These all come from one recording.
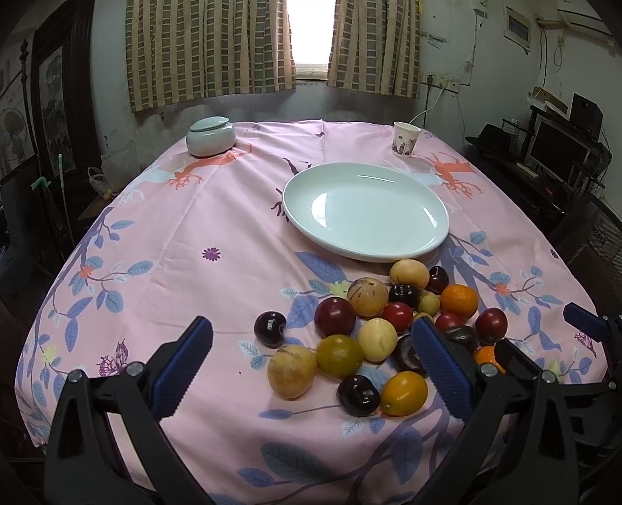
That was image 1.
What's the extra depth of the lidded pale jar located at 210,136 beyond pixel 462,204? about 4.8 inches
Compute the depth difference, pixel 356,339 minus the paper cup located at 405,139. about -13.0 inches
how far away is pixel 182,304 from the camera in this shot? about 9.8 inches
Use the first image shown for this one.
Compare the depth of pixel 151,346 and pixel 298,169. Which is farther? pixel 298,169
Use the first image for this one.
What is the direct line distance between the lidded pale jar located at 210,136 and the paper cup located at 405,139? about 19.3 inches
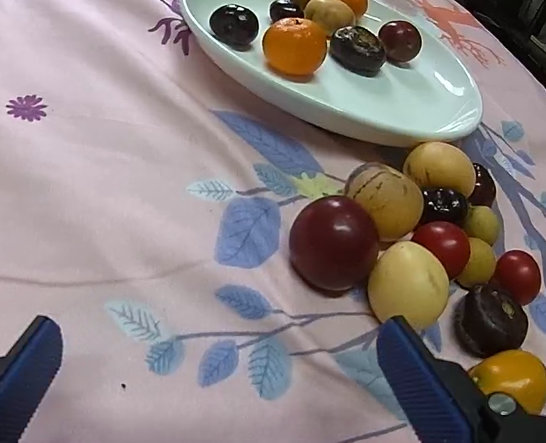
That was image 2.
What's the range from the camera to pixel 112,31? about 10.4 inches
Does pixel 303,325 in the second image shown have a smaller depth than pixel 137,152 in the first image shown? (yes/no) yes
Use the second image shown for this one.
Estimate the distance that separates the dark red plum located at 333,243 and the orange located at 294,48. about 6.1 inches
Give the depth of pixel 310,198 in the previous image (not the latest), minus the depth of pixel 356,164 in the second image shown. 6.0 inches
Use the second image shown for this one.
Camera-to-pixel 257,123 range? about 9.5 inches
